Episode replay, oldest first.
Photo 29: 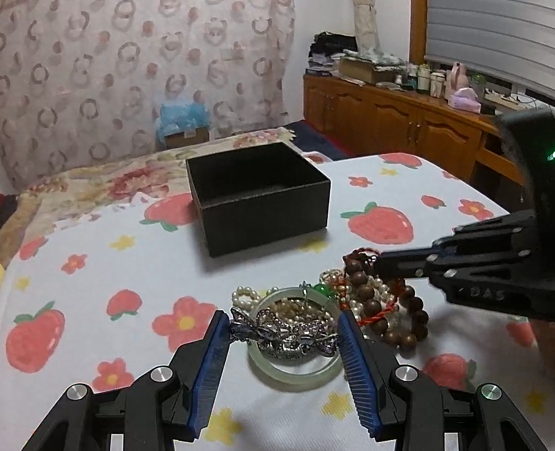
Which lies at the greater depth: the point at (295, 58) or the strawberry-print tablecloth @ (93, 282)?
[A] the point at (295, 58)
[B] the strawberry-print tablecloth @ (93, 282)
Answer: [A] the point at (295, 58)
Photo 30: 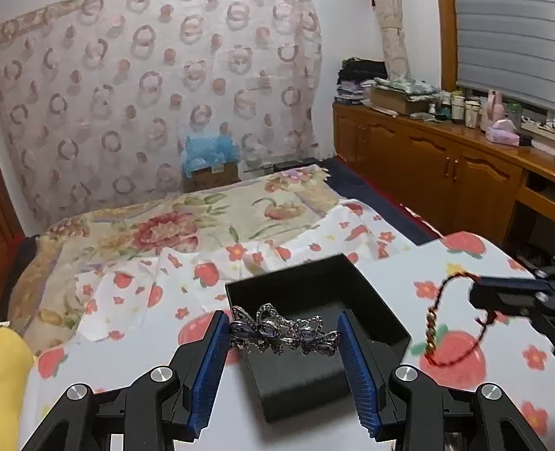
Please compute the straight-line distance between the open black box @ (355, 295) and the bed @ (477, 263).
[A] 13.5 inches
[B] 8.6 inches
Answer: [B] 8.6 inches
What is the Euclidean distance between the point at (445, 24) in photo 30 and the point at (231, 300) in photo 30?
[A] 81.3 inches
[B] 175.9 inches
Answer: [A] 81.3 inches
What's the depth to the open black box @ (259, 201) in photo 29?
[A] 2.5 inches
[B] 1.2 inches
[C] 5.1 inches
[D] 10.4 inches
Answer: [D] 10.4 inches
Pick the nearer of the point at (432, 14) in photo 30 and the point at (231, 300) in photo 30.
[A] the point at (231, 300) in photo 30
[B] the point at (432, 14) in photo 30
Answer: [A] the point at (231, 300) in photo 30
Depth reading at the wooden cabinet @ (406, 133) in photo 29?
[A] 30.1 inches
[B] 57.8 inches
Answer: [B] 57.8 inches
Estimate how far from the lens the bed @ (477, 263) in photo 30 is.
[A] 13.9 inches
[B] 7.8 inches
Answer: [A] 13.9 inches
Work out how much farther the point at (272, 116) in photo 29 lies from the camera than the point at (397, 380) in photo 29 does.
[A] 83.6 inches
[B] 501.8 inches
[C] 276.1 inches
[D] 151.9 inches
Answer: [A] 83.6 inches
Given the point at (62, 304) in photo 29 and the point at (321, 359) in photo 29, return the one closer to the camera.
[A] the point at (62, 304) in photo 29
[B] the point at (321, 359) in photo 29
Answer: [B] the point at (321, 359) in photo 29
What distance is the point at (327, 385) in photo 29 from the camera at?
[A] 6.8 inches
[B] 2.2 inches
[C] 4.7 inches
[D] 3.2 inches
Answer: [A] 6.8 inches
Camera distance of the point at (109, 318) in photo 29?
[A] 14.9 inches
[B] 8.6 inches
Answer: [B] 8.6 inches
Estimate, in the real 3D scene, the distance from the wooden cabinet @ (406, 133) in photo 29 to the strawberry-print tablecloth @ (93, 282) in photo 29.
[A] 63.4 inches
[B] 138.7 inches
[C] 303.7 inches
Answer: [A] 63.4 inches
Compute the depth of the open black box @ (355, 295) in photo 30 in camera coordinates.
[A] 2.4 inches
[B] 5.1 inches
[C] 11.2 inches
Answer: [C] 11.2 inches
